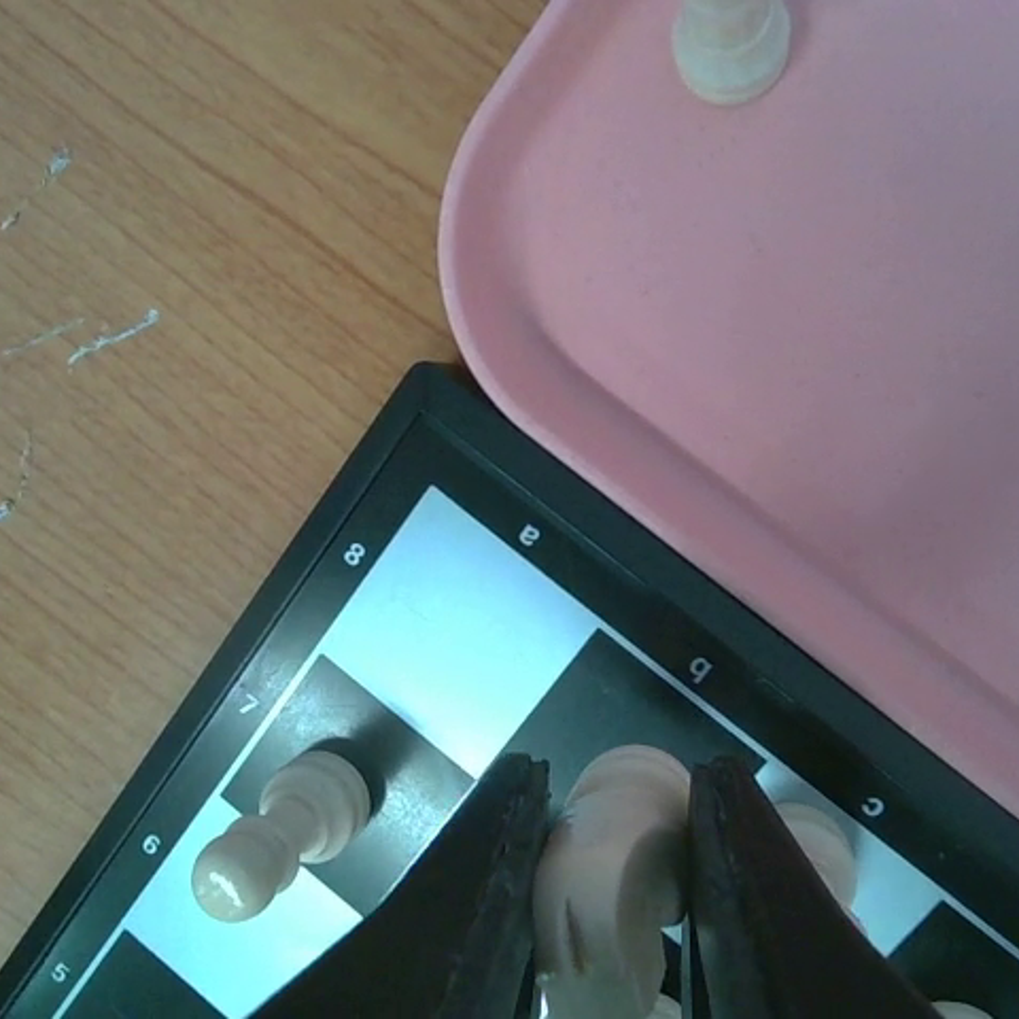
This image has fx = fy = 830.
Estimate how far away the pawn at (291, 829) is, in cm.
11.3
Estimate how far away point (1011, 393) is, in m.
0.124
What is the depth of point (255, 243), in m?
0.143
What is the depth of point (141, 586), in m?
0.153
